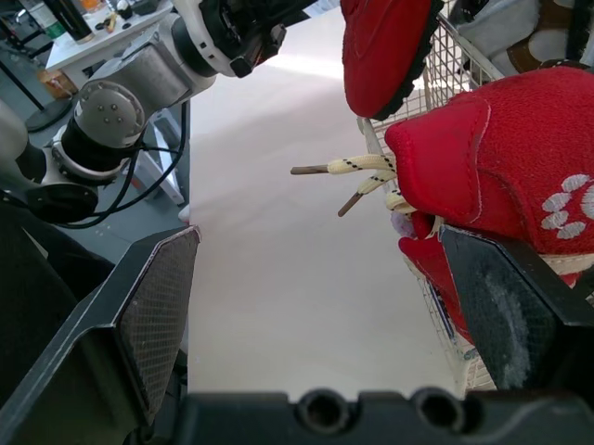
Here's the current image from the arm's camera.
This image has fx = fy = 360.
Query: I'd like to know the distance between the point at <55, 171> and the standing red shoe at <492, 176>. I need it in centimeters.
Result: 35.1cm.
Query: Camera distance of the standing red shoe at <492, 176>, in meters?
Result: 0.087m.
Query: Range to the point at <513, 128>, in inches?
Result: 3.4in.
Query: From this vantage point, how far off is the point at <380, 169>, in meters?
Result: 0.126m.
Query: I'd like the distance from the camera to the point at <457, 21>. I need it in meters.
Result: 0.207m.
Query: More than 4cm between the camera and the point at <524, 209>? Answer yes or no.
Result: Yes.
